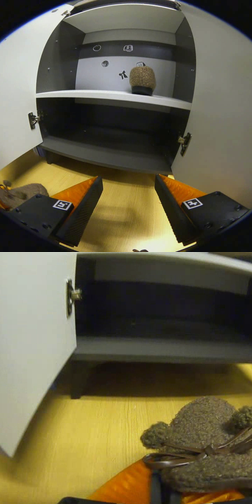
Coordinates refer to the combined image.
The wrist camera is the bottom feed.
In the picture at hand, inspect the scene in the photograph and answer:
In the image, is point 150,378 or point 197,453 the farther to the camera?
point 150,378

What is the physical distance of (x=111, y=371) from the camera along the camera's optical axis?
501 mm

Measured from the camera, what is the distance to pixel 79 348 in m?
0.34

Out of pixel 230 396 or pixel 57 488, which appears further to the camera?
pixel 230 396

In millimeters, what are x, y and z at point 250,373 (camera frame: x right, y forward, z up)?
(355, 484, 8)

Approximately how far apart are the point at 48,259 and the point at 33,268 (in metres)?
0.04

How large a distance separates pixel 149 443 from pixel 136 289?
19.25 inches

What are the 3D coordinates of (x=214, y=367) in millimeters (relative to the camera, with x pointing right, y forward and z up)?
(250, 519, 33)

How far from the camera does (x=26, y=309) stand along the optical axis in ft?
0.53

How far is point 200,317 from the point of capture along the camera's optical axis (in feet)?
1.74

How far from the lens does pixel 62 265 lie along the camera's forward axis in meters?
0.21

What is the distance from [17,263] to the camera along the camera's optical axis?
12.1 cm

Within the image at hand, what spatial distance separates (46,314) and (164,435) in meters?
0.19

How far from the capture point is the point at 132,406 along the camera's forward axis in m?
0.39

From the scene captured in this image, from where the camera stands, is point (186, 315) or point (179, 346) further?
point (186, 315)

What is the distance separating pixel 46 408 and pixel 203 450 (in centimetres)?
34.8

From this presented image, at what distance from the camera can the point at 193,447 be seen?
12.1 cm
